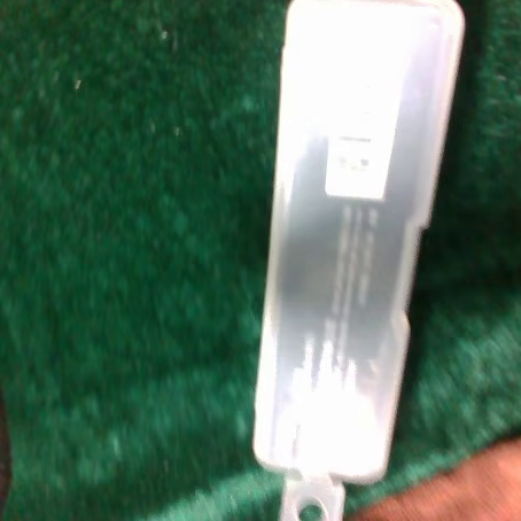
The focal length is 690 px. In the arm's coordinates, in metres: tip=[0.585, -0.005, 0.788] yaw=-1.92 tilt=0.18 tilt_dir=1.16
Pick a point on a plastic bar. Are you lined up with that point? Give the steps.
Plastic bar: pixel (359, 223)
Where the gripper would land: (299, 295)
Gap right in the picture ≈ 0.013 m
Gap up in the picture ≈ 0.020 m
Picture right, in the arm's axes = (cos(yaw), sin(yaw)) = (cos(-1.92), sin(-1.92)) = (-0.342, -0.940)
Picture up, in the arm's axes = (-sin(yaw), cos(yaw)) = (0.940, -0.342)
Move = gap right · picture right + gap up · picture up = 0.013 · (-0.342, -0.940) + 0.020 · (0.940, -0.342) = (0.014, -0.019) m
New position = tip + move = (0.585, -0.005) + (0.014, -0.019) = (0.599, -0.024) m
Distance to move = √(0.014² + (-0.019)²) = 0.024 m
Lined up (within 0.02 m)? 0.024 ≥ 0.02, so no
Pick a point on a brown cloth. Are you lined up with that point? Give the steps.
Brown cloth: pixel (451, 494)
Where the gripper would land: (299, 295)
Gap right in the picture ≈ 0.042 m
Gap up in the picture ≈ -0.061 m
Picture right, in the arm's axes = (cos(yaw), sin(yaw)) = (cos(-1.92), sin(-1.92)) = (-0.342, -0.940)
Picture up, in the arm's axes = (-sin(yaw), cos(yaw)) = (0.940, -0.342)
Move = gap right · picture right + gap up · picture up = 0.042 · (-0.342, -0.940) + (-0.061) · (0.940, -0.342) = (-0.072, -0.019) m
New position = tip + move = (0.585, -0.005) + (-0.072, -0.019) = (0.513, -0.024) m
Distance to move = √((-0.072)² + (-0.019)²) = 0.074 m
Lined up (within 0.02 m)? 0.074 ≥ 0.02, so no
